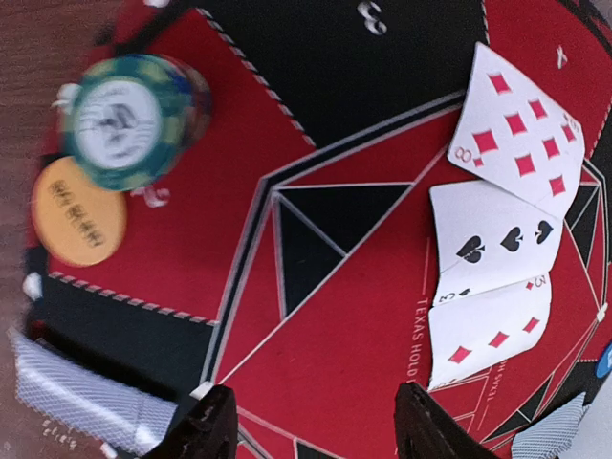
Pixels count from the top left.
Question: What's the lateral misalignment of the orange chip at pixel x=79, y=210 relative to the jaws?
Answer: left by 0.103 m

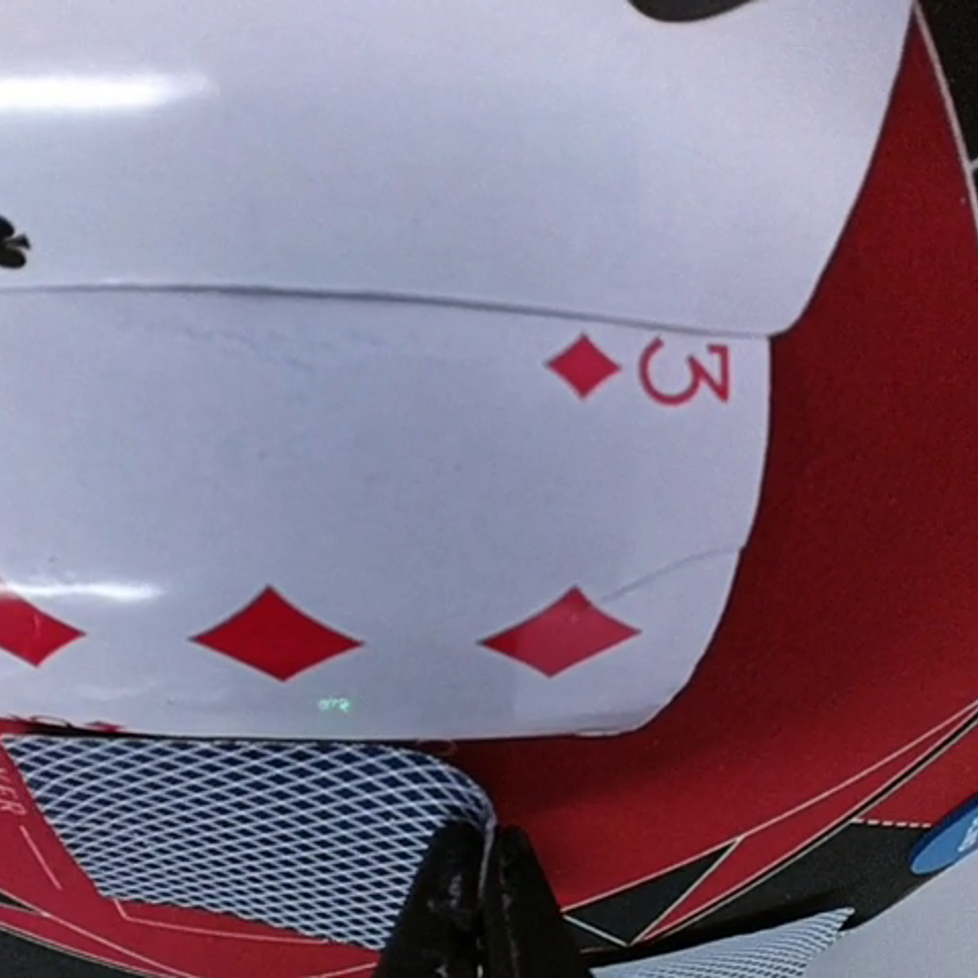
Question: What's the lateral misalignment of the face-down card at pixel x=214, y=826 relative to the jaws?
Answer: left by 0.040 m

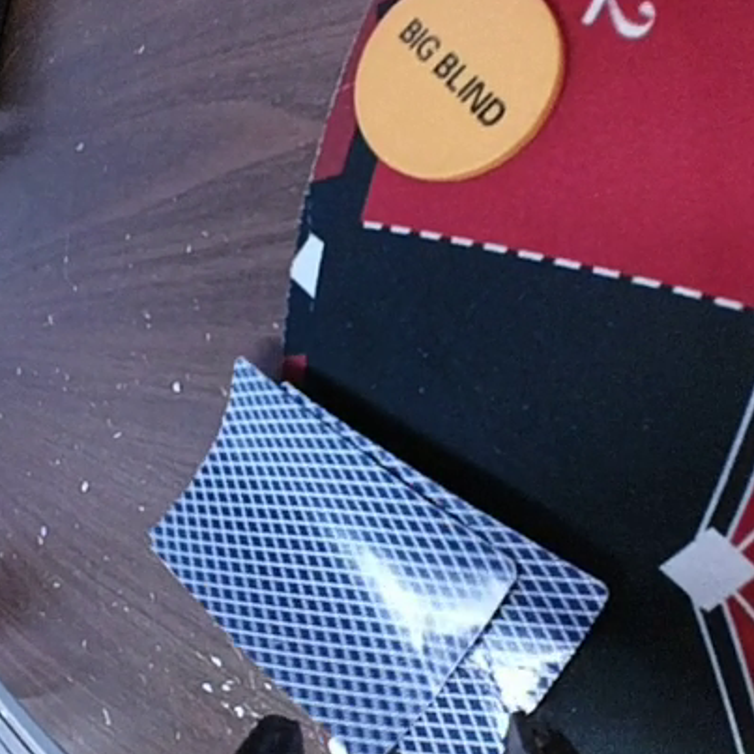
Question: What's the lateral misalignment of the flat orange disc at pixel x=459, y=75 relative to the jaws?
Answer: right by 0.012 m

